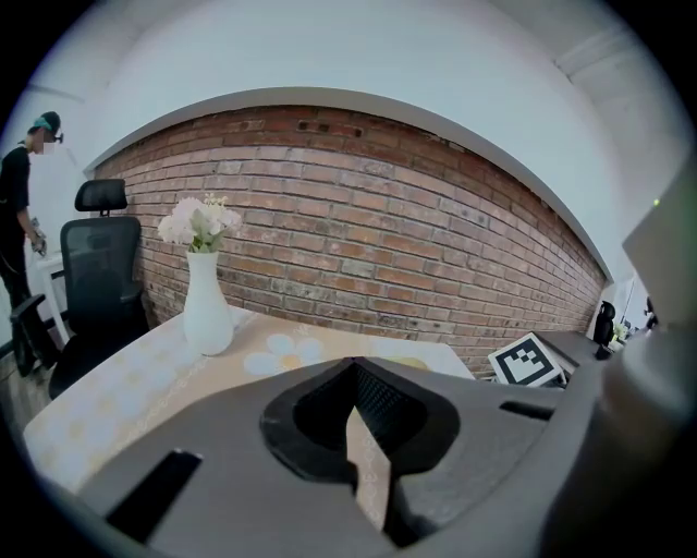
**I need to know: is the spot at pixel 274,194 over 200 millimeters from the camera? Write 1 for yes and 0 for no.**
1

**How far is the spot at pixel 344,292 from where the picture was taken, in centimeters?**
Approximately 60.3 centimeters.

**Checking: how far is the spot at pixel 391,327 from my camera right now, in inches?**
Approximately 25.4 inches.

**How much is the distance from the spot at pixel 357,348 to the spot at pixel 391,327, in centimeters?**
Approximately 27.9 centimeters.

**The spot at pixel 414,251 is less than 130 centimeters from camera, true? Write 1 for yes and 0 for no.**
1

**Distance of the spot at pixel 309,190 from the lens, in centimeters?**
Approximately 51.4 centimeters.

